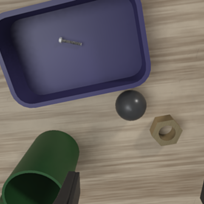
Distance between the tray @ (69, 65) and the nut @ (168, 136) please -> 17.7 cm
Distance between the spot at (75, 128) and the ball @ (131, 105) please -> 10.5 cm
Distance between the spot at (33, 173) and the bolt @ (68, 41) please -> 20.1 cm
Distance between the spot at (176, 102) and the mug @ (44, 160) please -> 19.7 cm
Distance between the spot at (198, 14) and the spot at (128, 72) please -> 11.4 cm
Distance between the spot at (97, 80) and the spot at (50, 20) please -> 9.8 cm
